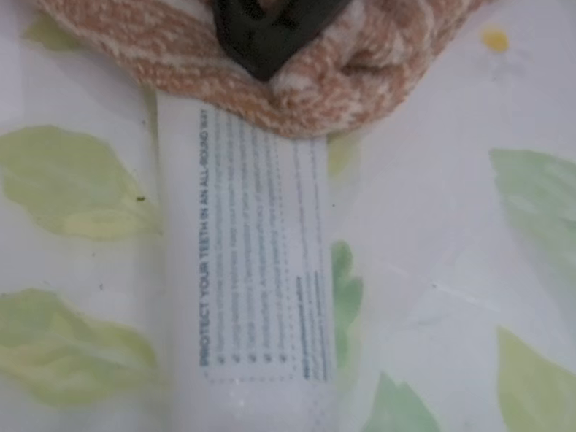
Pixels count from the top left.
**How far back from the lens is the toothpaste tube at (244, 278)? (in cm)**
around 9.5 cm

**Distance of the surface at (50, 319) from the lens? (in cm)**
around 10.9 cm

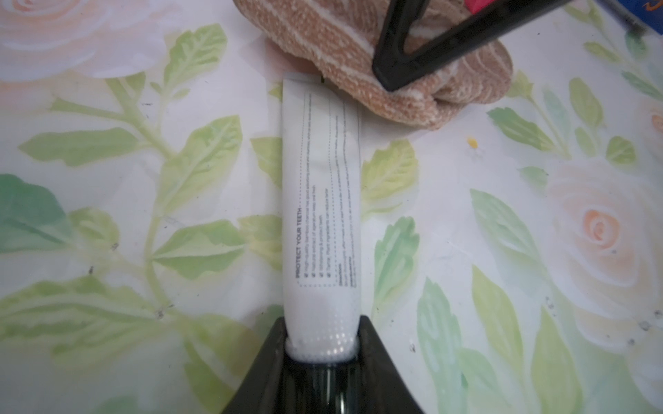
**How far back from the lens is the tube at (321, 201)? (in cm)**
around 10.8 cm

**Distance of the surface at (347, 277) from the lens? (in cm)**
around 9.3 cm

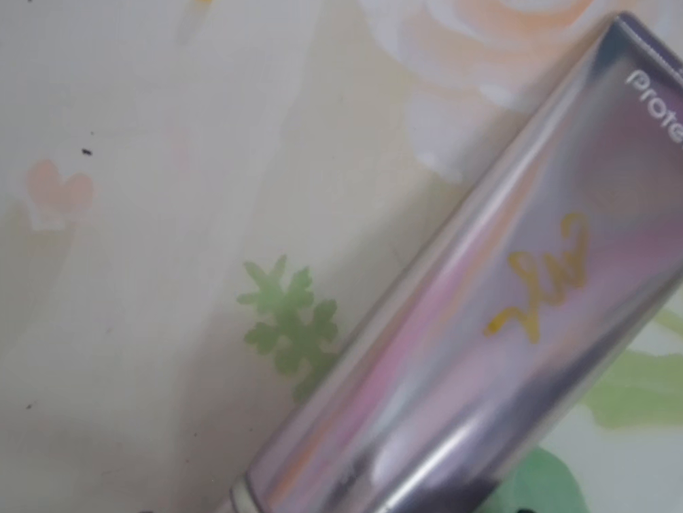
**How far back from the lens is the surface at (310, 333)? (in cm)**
around 10.4 cm

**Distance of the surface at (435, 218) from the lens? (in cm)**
around 10.7 cm

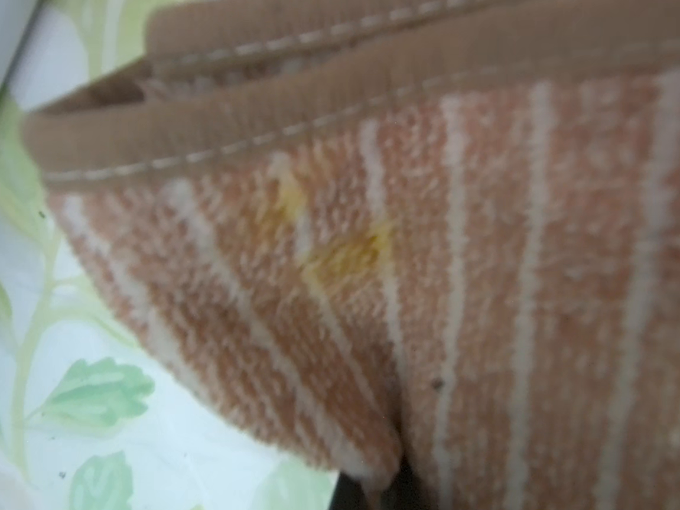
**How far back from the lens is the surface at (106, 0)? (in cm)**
around 9.3 cm

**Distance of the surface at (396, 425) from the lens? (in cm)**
around 8.3 cm

